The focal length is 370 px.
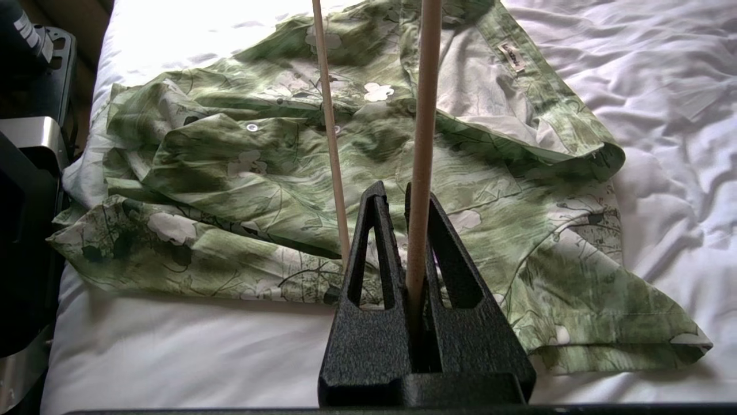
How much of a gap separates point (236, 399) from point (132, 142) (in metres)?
0.304

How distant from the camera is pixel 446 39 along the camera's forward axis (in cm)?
53.2

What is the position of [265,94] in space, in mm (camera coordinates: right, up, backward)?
(-133, 146, -472)

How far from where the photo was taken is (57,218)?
44.2 cm

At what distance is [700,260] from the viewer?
34.4 centimetres

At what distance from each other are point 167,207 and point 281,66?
0.248 metres

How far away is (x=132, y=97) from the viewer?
0.420 meters

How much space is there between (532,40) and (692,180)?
25.4cm

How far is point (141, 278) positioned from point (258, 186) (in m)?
0.146

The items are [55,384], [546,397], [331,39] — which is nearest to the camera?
[546,397]

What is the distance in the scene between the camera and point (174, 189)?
378 millimetres

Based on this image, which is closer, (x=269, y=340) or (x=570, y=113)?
(x=269, y=340)

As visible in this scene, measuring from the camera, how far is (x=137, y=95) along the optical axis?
1.366ft

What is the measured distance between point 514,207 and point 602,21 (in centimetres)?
36.8

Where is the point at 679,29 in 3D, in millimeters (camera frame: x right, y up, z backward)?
(427, 245, -502)

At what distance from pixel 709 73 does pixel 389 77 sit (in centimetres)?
40.3

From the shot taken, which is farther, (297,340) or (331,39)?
(331,39)

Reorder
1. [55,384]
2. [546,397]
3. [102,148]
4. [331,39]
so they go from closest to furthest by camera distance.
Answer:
[546,397] < [55,384] < [102,148] < [331,39]

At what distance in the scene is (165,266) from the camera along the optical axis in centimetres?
36.8

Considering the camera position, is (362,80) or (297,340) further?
(362,80)

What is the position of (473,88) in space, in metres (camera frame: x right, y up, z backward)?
(0.136, 0.157, -0.484)

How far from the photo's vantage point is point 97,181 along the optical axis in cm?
42.4

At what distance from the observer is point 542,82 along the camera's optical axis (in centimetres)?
46.6
